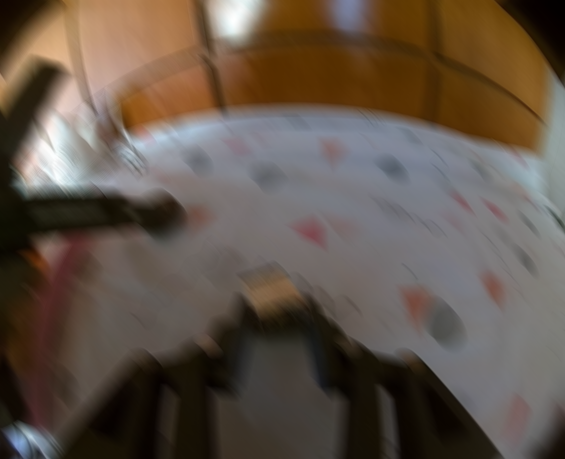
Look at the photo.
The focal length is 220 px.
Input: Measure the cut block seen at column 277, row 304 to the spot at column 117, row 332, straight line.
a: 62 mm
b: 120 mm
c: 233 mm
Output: b
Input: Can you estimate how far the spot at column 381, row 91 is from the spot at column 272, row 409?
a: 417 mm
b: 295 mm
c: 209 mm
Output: a
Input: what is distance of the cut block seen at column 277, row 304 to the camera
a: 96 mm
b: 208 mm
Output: a
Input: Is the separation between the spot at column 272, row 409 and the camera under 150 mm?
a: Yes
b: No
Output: a
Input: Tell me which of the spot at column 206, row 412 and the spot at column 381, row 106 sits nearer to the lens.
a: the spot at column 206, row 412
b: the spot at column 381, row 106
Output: a
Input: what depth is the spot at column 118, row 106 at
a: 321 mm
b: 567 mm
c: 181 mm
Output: a
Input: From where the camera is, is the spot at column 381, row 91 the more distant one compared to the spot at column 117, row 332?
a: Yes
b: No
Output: a
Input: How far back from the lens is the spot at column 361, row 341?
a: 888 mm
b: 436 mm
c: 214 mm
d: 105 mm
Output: d
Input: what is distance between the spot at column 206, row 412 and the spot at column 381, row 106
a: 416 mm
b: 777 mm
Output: a
